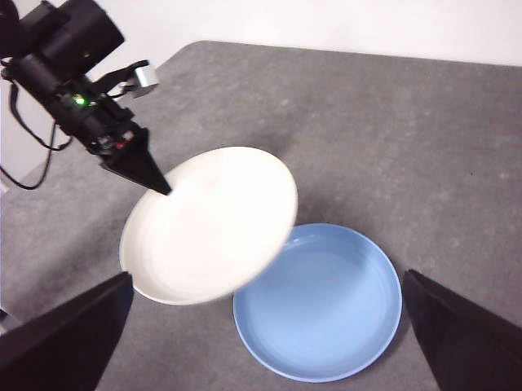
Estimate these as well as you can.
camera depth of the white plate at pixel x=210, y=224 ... 0.42 meters
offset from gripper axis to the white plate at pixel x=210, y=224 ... 0.06 meters to the left, then 0.11 meters down
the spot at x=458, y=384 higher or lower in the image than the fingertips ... lower
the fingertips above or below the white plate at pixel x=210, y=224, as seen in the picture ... below
